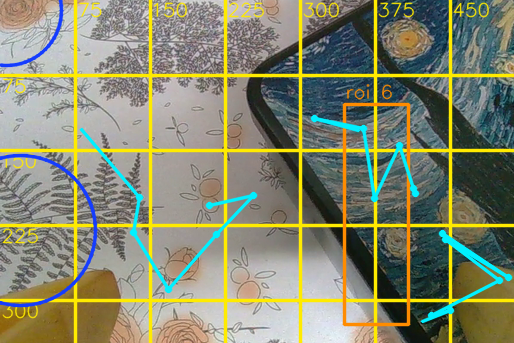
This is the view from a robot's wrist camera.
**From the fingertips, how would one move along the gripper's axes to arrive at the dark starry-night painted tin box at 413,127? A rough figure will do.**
right 0.05 meters / up 0.03 meters / forward 0.05 meters

